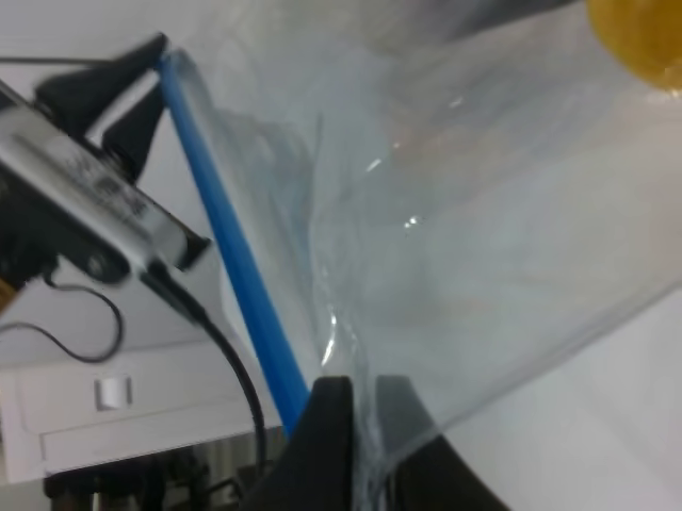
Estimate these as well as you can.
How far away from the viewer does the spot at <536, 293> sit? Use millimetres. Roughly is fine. Somewhere near 298 mm.
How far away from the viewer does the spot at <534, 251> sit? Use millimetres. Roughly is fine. Somewhere near 298 mm.
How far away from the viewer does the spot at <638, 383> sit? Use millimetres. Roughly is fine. Somewhere near 274 mm.
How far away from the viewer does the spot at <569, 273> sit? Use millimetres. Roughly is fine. Somewhere near 285 mm.
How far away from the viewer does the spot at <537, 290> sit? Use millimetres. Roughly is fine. Somewhere near 297 mm.
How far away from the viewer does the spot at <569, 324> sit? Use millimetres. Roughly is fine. Somewhere near 286 mm.
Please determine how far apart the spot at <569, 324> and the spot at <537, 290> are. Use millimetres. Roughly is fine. Roughly 21 mm in a straight line.
